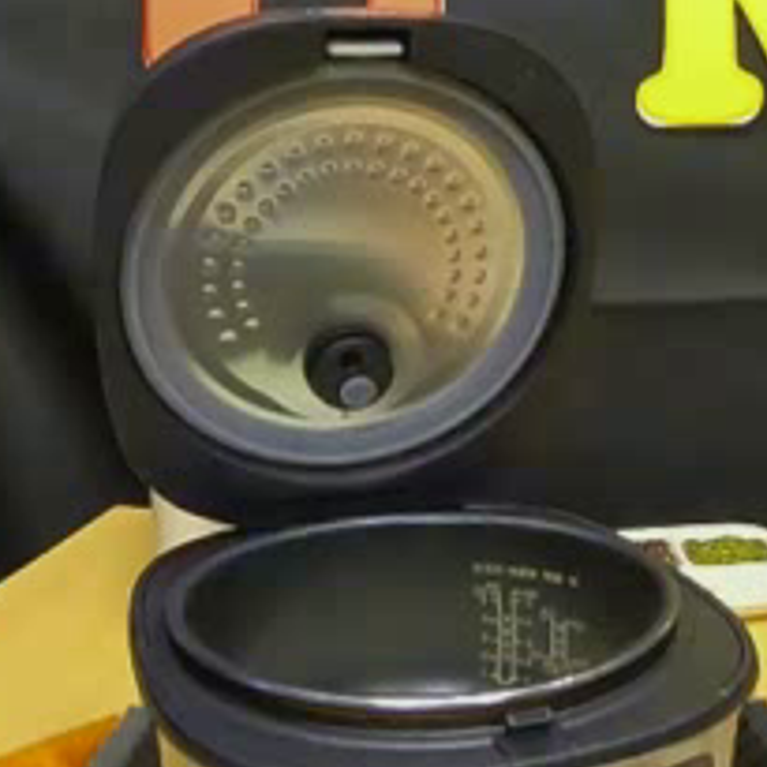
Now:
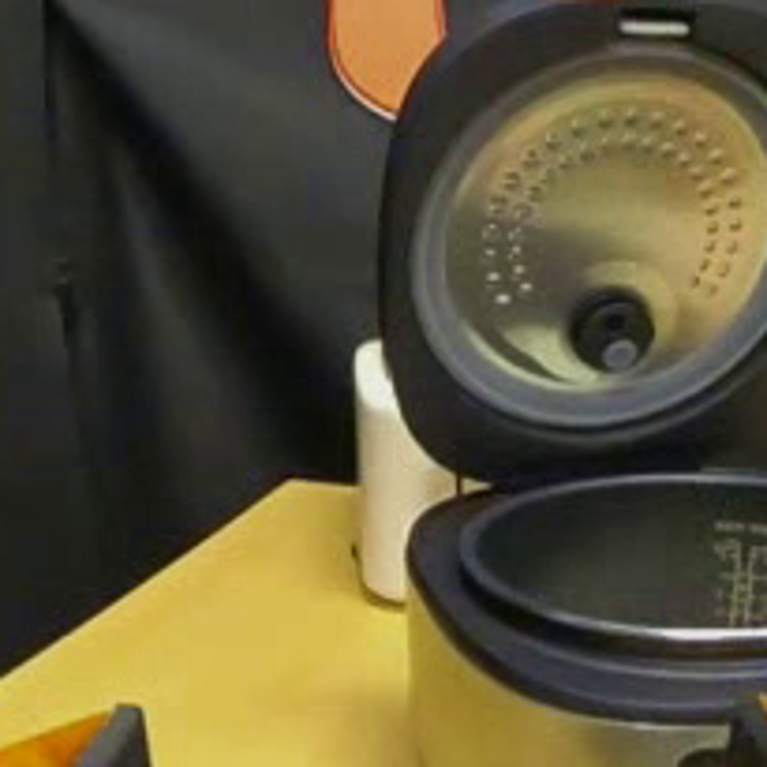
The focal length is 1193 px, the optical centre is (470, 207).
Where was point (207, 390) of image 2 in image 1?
[37, 414]
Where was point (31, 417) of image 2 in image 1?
out of view
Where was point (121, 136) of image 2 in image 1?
out of view
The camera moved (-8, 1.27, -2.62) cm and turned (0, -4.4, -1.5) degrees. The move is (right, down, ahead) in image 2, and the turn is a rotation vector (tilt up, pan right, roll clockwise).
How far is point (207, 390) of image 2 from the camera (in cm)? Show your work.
Match in image 1: (37, 414)
Lens distortion: too large to triangulate
Depth by eye ≈ 110.5 cm
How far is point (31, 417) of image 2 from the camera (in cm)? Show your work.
Match in image 1: out of view, so can't triangulate
Depth by eye ≈ 105.9 cm
